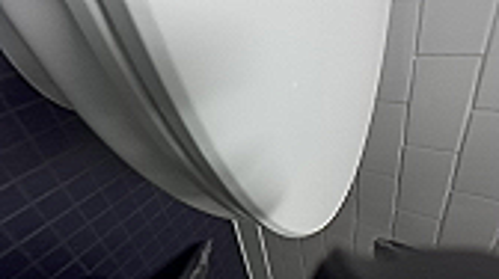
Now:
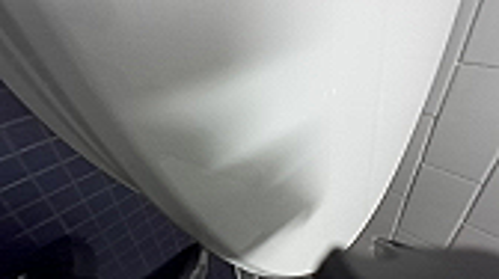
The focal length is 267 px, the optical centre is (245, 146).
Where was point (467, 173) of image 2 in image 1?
[444, 145]
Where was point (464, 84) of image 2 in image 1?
[424, 72]
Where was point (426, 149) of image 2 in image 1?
[406, 133]
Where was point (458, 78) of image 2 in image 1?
[418, 68]
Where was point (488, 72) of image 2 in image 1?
[440, 59]
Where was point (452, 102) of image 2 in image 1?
[418, 88]
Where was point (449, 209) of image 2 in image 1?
[437, 180]
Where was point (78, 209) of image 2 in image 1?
[96, 248]
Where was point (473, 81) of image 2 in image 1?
[431, 68]
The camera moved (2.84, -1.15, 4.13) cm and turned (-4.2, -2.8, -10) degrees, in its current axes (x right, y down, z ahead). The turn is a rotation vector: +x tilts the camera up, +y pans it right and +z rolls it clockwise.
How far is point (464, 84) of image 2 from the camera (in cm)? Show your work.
Same point in image 1: (424, 72)
Lens distortion: small
Corrected for the turn = (424, 72) rotated by (4.2, 2.8, 10) degrees = (460, 83)
Parallax in x = 460 - 464 = -4 px, too small to triangulate
Depth ≈ 33.2 cm
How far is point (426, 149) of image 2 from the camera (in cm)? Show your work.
Same point in image 1: (406, 133)
Lens distortion: small
Corrected for the turn = (406, 133) rotated by (4.2, 2.8, 10) degrees = (426, 143)
Parallax in y = 143 - 149 = -6 px, too small to triangulate
Depth ≈ 39.7 cm
